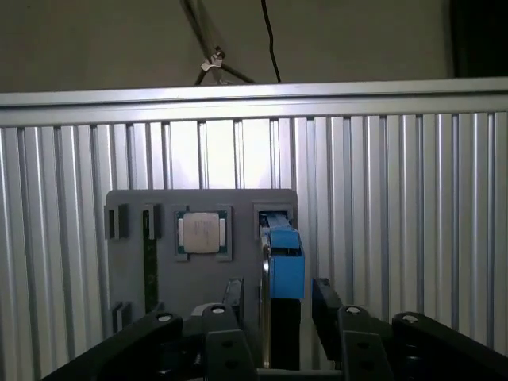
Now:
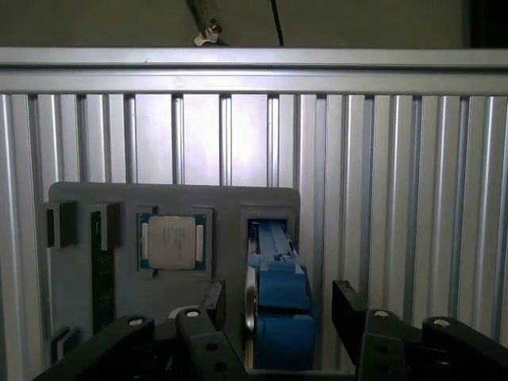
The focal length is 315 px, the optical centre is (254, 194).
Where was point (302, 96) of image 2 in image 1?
[296, 119]
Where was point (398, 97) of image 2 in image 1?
[370, 117]
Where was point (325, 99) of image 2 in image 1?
[313, 121]
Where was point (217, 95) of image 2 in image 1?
[231, 120]
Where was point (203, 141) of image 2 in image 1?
[222, 155]
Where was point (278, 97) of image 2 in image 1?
[277, 120]
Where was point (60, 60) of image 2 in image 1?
[113, 98]
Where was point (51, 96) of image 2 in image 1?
[107, 125]
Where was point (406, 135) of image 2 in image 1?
[376, 145]
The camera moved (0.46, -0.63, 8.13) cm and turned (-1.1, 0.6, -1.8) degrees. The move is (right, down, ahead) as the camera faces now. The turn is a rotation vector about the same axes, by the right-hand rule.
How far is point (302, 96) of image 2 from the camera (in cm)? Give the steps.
Same point in image 1: (296, 119)
Lens distortion: small
Corrected for the turn = (296, 119) rotated by (1.1, -0.6, 1.8) degrees = (295, 114)
Shift in y = 114 - 96 = 18 px
Pixels from centre = 114 - 194 = -80 px
Depth = (focal length × move down - pixels from centre × move ahead) / shift = (315 × (-0.63) - (-80) × 8.13) / 18 = (-198.45 - (-650.4)) / 18 = 451.95 / 18 = 25.1 cm
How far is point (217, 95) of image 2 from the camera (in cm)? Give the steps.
Same point in image 1: (231, 120)
Lens distortion: small
Corrected for the turn = (231, 120) rotated by (1.1, -0.6, 1.8) degrees = (230, 113)
Shift in y = 113 - 95 = 18 px
Pixels from centre = 113 - 194 = -81 px
Depth = (focal length × move down - pixels from centre × move ahead) / shift = (315 × (-0.63) - (-81) × 8.13) / 18 = (-198.45 - (-658.53)) / 18 = 460.08 / 18 = 25.6 cm
